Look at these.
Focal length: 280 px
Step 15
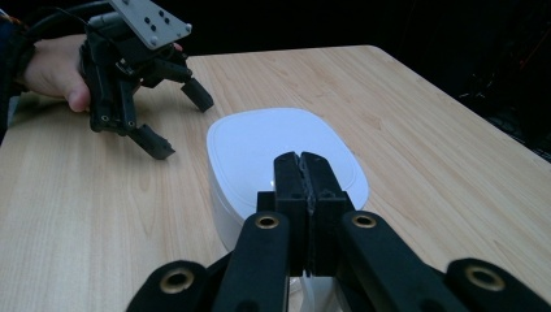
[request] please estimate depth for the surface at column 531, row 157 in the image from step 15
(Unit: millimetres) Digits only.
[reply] 374
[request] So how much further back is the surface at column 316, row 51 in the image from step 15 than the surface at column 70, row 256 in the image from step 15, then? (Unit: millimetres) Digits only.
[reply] 332
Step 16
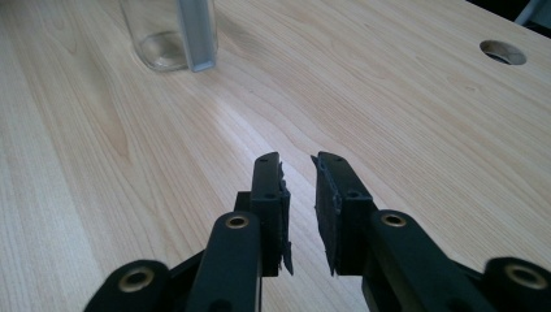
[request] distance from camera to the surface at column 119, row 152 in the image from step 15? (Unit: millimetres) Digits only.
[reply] 297
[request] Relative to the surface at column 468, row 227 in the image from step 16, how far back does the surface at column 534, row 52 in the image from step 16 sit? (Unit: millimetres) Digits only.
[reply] 142
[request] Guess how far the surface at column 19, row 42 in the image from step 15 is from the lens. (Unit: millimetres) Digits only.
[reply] 268
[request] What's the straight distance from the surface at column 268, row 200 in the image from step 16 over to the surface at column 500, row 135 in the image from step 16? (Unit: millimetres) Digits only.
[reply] 261
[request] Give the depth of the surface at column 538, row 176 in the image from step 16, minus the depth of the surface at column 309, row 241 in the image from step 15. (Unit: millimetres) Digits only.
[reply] 138
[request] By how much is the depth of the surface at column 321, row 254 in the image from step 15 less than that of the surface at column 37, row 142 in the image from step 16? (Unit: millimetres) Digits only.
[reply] 124
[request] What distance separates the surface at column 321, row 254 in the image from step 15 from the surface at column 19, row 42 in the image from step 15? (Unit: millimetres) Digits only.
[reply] 345
